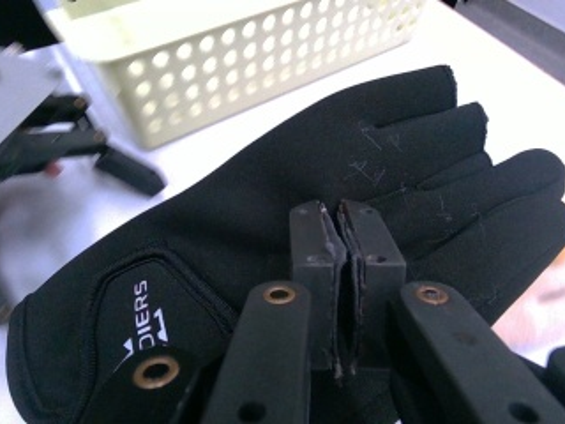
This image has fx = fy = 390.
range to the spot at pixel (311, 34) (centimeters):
28
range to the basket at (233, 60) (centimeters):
26
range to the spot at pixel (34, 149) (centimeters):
20
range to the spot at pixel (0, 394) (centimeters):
19
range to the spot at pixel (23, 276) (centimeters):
23
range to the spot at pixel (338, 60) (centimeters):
32
